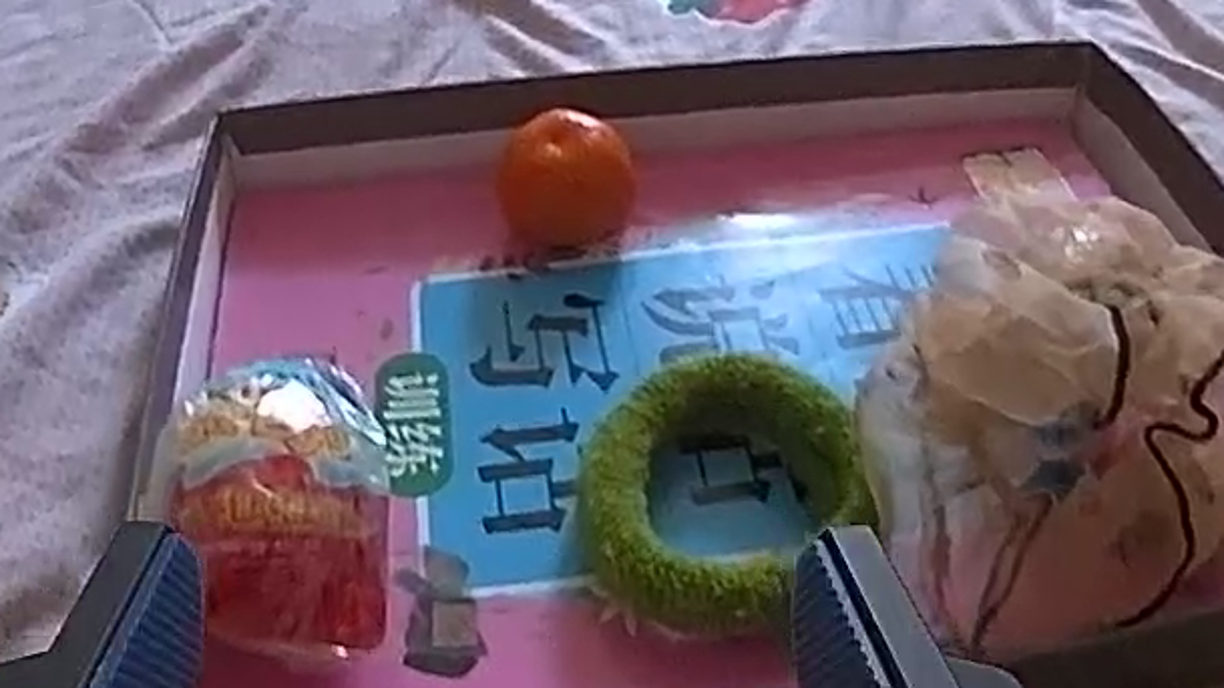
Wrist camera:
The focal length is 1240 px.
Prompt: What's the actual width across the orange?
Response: Around 41 mm across.

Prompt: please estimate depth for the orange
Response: It's 359 mm away.

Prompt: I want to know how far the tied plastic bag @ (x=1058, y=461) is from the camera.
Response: I'd say 232 mm.

